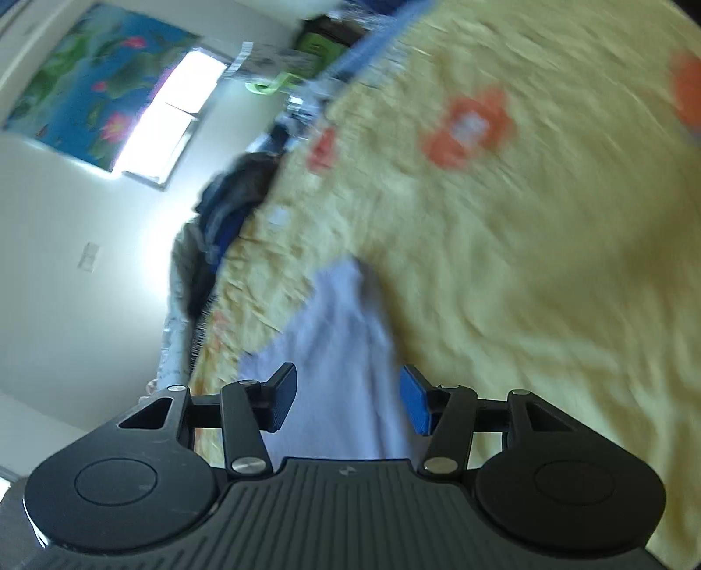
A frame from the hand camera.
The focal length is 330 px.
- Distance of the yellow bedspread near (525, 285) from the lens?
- Approx. 0.162 meters.
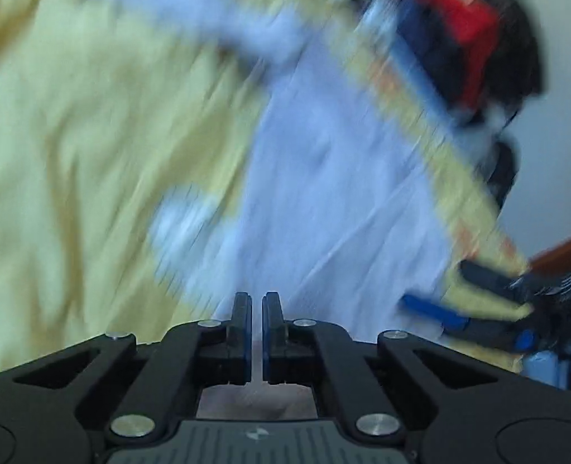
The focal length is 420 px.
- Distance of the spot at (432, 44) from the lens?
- Approx. 1.507 meters.
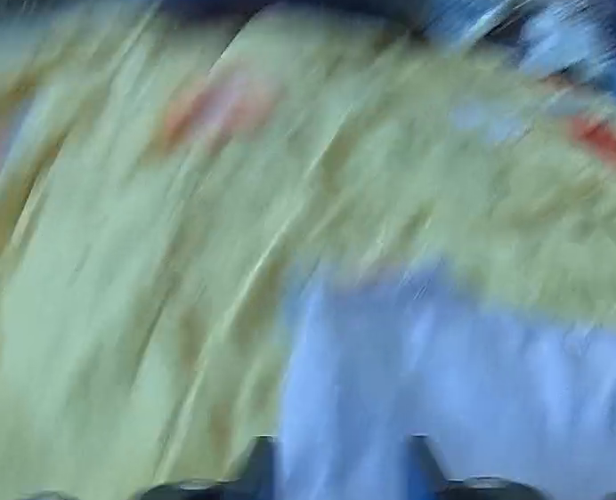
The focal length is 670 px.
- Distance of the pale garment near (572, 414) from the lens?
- Approx. 0.301 meters.
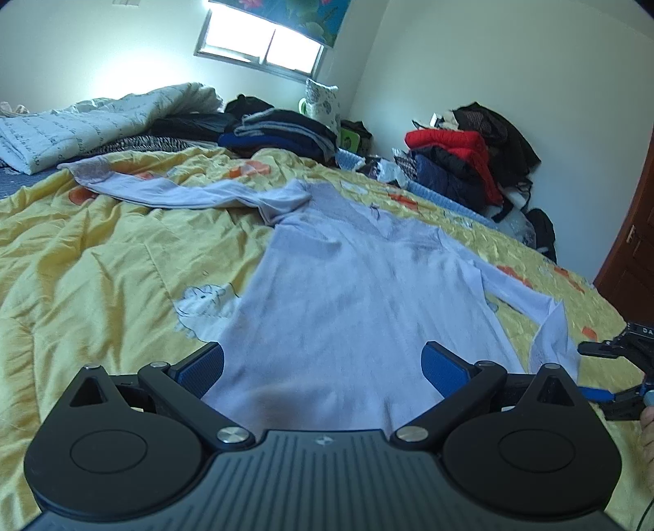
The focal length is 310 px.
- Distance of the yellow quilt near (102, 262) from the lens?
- Approx. 0.213 meters.
